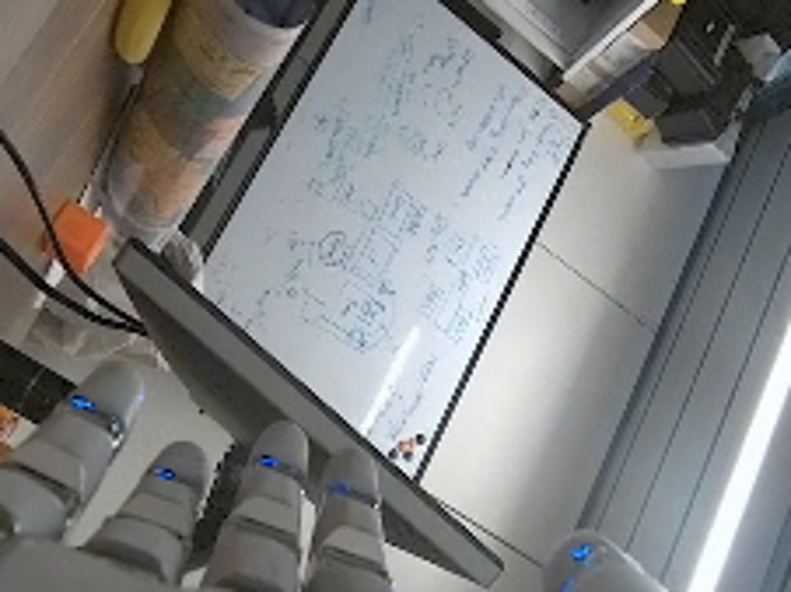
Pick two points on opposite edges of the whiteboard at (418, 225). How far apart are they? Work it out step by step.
Actual span ≈ 73.0 cm
Edge pixels: (275, 144), (509, 278)
Apparent span = √((509 − 275)² + (278 − 144)²) = 270 px
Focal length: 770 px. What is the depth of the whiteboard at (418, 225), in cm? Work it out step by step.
Distance from the camera = focal length × actual span / apparent span = 770 × 73.0 / 270 = 208.2 cm
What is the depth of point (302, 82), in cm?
200.1
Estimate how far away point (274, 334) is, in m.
1.987
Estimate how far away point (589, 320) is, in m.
2.548
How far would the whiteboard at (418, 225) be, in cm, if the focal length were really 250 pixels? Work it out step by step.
Distance from the camera = focal length × actual span / apparent span = 250 × 73.0 / 270 = 67.6 cm
